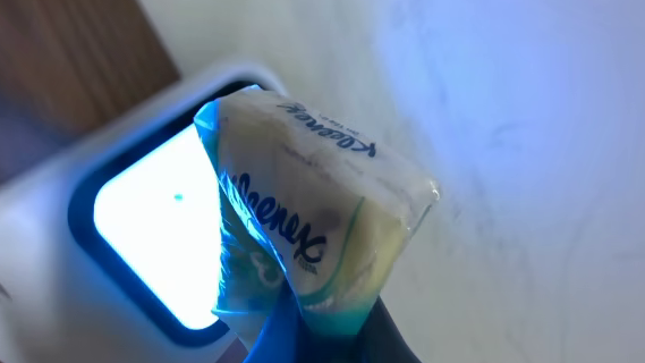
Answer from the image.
Prompt: please estimate depth for the point at (x=435, y=293)
Response: 9.8 inches

Prompt: please estimate depth for the tissue pack at (x=311, y=199)
Response: 3.0 inches

Prompt: please estimate depth for the scanner at (x=139, y=221)
Response: 4.6 inches

Prompt: please estimate depth for the point at (x=375, y=112)
Response: 7.6 inches

Prompt: please estimate depth for the point at (x=295, y=354)
Response: 2.5 inches

Prompt: please estimate depth for the point at (x=455, y=281)
Response: 9.4 inches

Prompt: the point at (x=340, y=246) or the point at (x=191, y=0) nearer to camera
Response: The point at (x=340, y=246)

